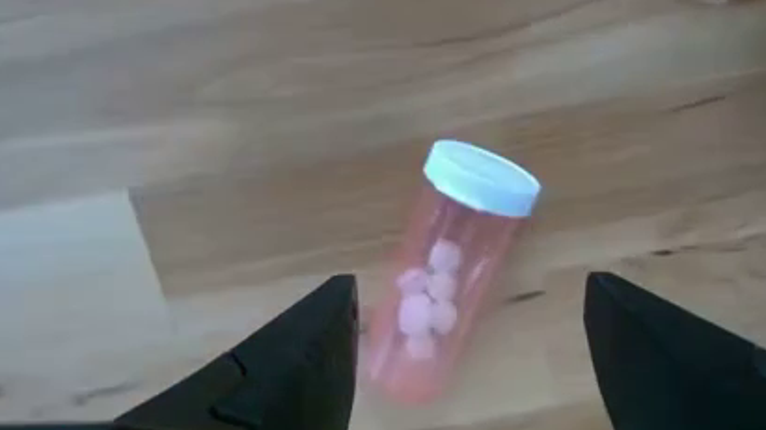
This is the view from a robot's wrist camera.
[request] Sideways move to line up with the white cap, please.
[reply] right 0.5 centimetres
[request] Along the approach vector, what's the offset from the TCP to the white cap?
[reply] approx. 5.1 centimetres
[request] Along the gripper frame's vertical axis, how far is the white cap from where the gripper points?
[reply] up 0.6 centimetres
